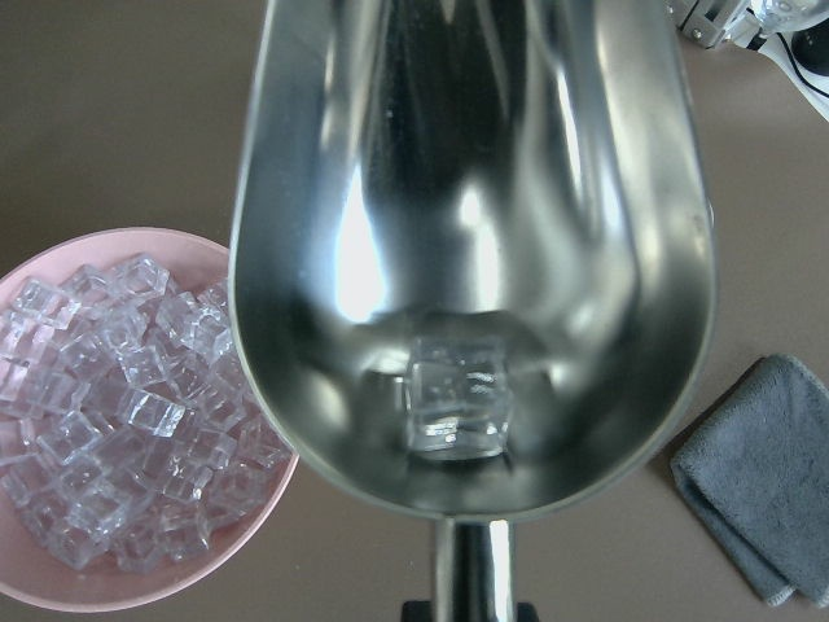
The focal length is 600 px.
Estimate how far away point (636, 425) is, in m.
0.141
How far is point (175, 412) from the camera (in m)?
0.351
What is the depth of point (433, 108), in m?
0.150
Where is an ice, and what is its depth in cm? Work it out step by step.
Position in the image: (459, 395)
Endpoints: (458, 341), (458, 459)
Apparent span = 459 - 341 = 118 px
Actual span ≈ 2.7 cm
Distance from the camera = focal length * actual span / apparent span = 600 * 2.7 / 118 = 13.7 cm
